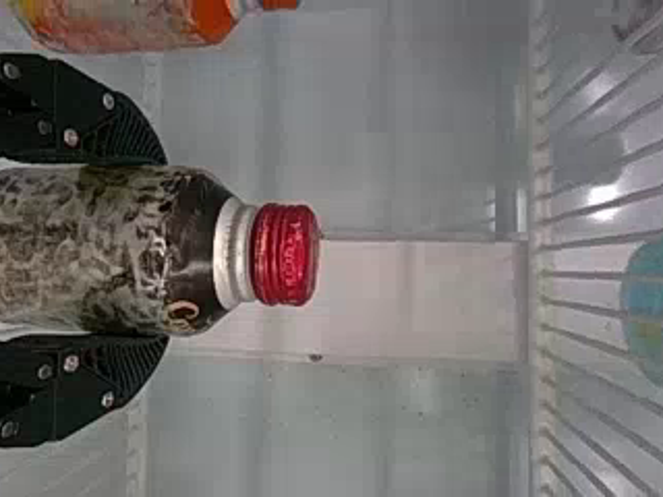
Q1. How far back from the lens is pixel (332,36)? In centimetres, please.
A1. 34

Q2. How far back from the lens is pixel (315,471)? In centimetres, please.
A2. 33

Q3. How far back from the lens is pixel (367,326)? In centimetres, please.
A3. 33

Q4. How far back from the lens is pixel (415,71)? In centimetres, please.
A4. 34

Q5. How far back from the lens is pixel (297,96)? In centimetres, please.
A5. 35

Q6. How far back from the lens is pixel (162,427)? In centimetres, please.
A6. 34

